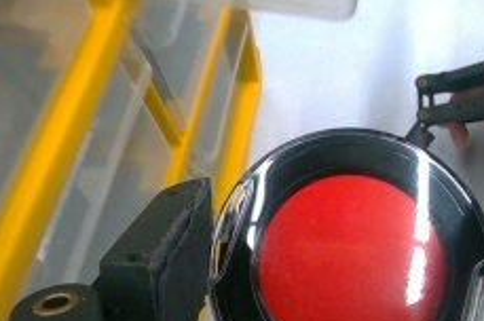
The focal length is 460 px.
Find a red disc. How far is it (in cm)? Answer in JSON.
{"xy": [351, 271], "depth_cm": 8.4}
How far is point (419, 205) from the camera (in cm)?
8.6
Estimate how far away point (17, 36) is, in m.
0.126
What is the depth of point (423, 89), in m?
0.313
